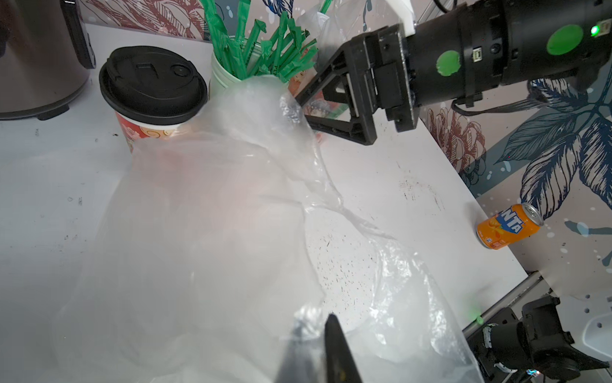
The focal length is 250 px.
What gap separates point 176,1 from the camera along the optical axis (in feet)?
1.746

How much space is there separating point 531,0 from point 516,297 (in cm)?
61.1

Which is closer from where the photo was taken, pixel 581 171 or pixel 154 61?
pixel 154 61

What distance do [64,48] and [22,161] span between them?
0.471 feet

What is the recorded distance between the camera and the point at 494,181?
0.671 metres

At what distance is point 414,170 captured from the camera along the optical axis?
0.630 m

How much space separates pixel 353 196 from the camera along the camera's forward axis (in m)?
0.505

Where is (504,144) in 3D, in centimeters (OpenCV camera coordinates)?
(52.7, -11.7, 63.3)

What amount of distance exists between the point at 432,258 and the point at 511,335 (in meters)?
0.158

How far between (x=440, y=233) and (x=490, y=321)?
0.568 feet

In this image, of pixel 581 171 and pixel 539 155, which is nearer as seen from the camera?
pixel 581 171

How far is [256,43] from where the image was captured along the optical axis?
371 millimetres

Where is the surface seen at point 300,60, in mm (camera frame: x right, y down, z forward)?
(-7, -158, 316)

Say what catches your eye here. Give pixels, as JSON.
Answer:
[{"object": "clear bag", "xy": [209, 238]}]

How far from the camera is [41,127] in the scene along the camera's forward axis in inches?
13.78

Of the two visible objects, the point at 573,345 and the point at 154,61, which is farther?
the point at 573,345

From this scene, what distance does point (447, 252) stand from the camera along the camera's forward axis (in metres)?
0.524

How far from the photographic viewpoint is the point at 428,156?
69.0cm
